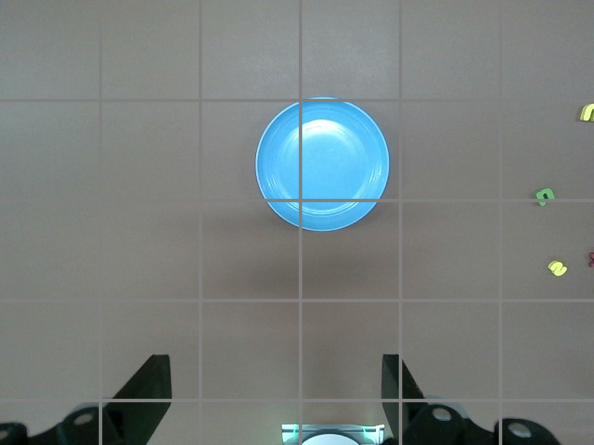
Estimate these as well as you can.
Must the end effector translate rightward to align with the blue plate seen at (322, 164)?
Yes

